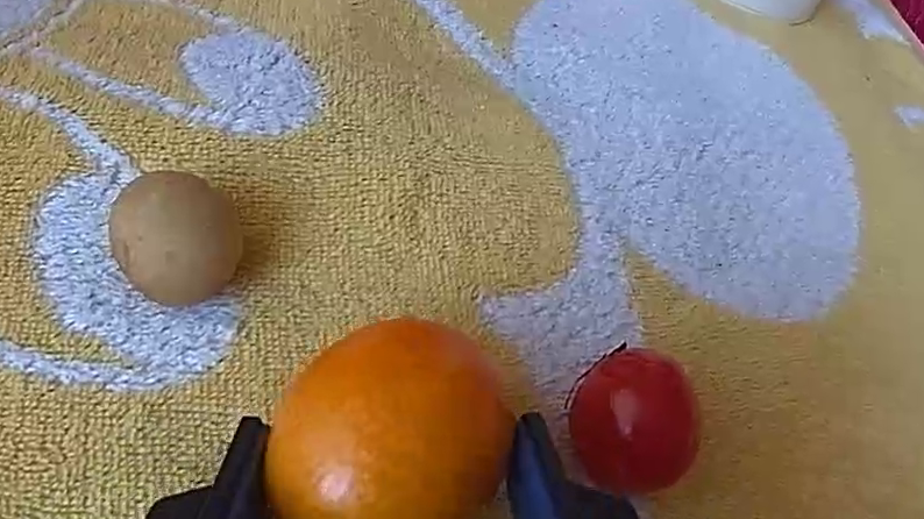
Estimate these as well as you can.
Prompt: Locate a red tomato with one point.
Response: (634, 421)

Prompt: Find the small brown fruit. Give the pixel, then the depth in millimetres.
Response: (175, 235), 131 millimetres

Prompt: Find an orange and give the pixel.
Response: (390, 445)

